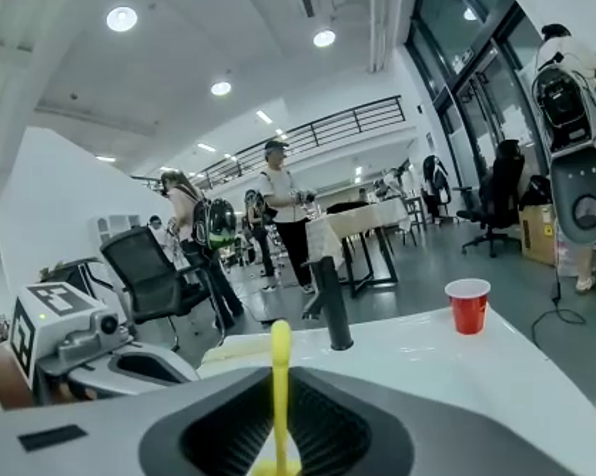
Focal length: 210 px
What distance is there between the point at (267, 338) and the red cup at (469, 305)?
Approx. 0.41m.
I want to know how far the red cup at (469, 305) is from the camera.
Approx. 0.28m.
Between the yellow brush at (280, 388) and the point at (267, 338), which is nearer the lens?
The yellow brush at (280, 388).
